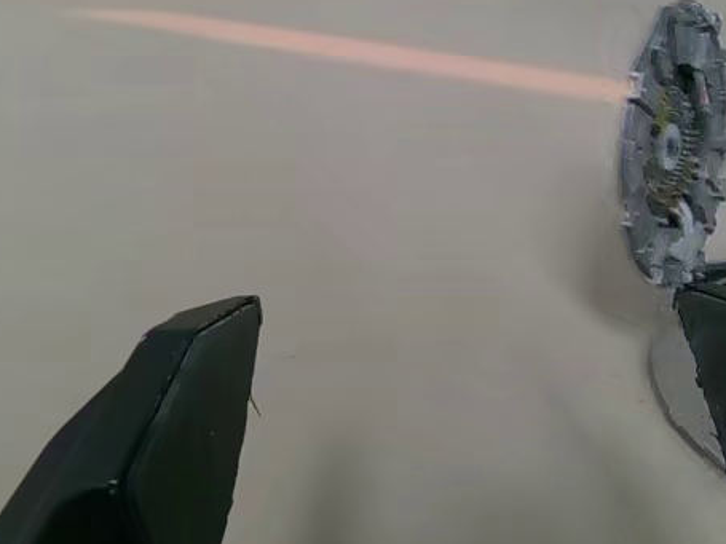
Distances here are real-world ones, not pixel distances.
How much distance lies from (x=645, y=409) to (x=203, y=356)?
154 mm

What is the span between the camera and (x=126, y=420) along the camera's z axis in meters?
0.067

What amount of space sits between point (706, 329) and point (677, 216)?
0.107m

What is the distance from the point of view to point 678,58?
173mm

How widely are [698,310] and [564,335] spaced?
0.114m

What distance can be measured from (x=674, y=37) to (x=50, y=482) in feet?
0.594

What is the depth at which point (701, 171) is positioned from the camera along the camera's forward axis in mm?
194

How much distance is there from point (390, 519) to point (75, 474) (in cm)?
10.4

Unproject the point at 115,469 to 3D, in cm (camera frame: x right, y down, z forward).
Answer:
(-2.3, 1.9, 6.2)

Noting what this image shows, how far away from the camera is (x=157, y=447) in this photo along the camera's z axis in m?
0.066

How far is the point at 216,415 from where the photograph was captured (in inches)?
3.29

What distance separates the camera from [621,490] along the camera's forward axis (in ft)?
0.537

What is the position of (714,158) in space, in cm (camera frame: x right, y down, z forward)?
(11.5, -3.7, 19.8)

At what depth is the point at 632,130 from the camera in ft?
0.540

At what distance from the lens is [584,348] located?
0.670 feet

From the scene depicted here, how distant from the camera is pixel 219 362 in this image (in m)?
0.085

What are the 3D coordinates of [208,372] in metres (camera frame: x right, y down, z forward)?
(-0.019, 0.012, 0.080)
